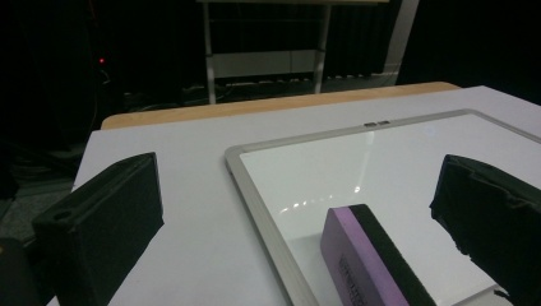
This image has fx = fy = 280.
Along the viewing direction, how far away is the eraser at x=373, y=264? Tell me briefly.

Estimated at 15.9 cm.

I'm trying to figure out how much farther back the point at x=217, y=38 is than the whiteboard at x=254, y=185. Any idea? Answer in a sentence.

It's 140.9 cm farther away.

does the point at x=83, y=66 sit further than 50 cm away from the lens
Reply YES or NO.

YES

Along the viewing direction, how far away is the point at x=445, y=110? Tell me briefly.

Maybe 50.1 cm.

